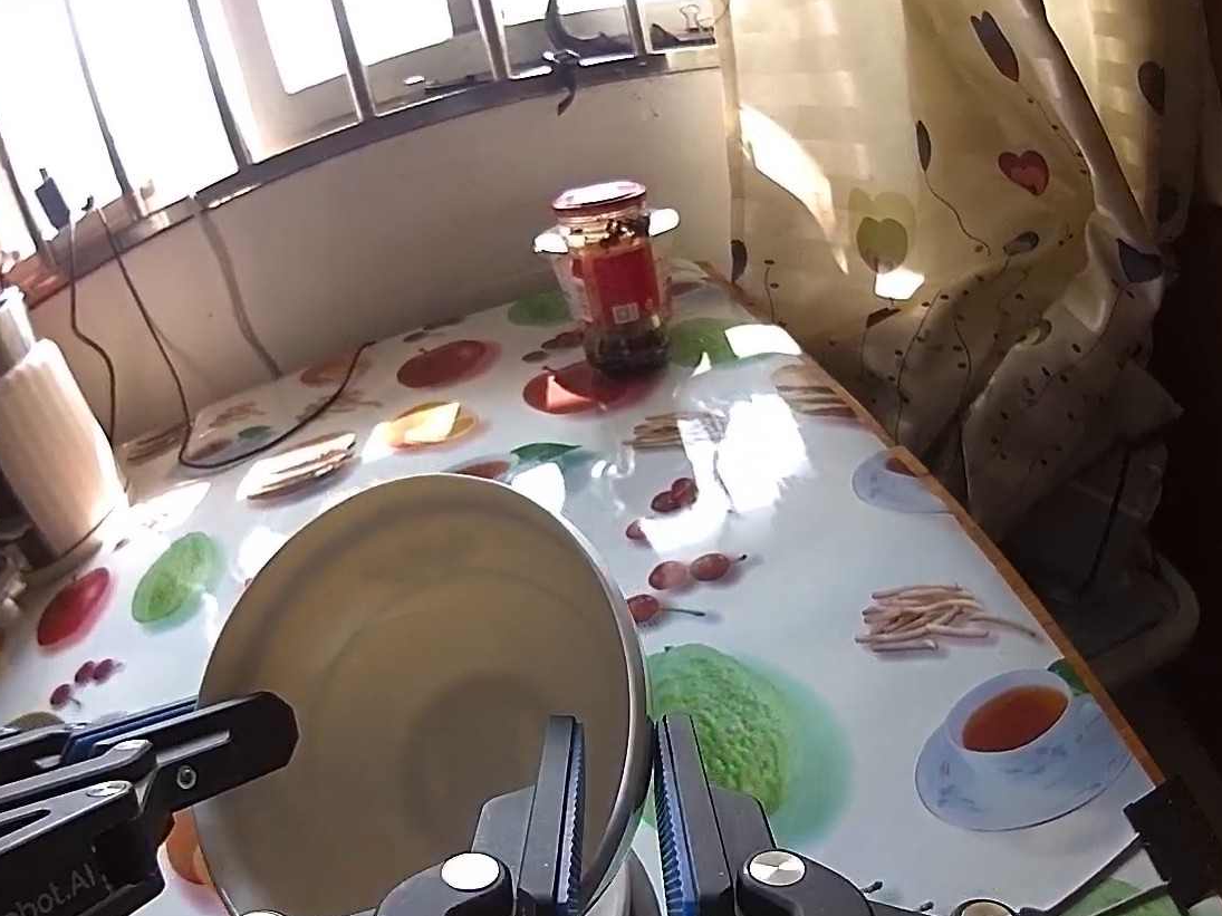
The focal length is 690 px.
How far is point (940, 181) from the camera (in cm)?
47.6
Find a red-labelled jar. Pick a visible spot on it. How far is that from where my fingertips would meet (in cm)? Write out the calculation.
Where the fingertips would meet: at (614, 746), depth ~ 12.9 cm
Red-labelled jar: at (606, 224), depth ~ 41.3 cm
Ahead = object depth - fingertip depth = 41.3 - 12.9 = 28.4 cm
Right of the fingertips ~ -0.2 cm
Down from the fingertips ~ -25.4 cm
Straight-line distance = sqrt(ahead**2 + right**2 + down**2) = sqrt(28.4**2 + (-0.2)**2 + (-25.4)**2) = 38.1 cm
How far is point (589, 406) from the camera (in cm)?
46.7
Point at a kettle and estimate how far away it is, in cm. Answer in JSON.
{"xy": [23, 431], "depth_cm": 39.3}
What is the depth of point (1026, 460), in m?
0.503
